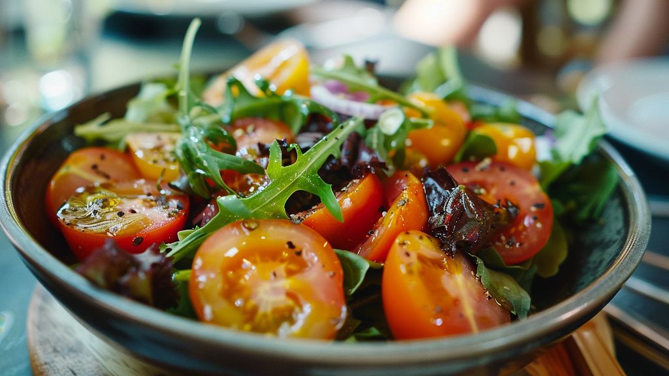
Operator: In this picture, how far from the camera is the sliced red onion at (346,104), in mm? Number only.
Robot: 246
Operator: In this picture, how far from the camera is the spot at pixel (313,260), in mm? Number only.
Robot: 183
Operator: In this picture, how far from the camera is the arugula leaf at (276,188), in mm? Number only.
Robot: 204
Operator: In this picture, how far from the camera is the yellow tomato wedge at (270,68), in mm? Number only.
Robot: 280
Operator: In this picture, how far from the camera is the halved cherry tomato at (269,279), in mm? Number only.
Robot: 178
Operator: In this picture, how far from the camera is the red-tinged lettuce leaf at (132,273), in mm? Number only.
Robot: 168
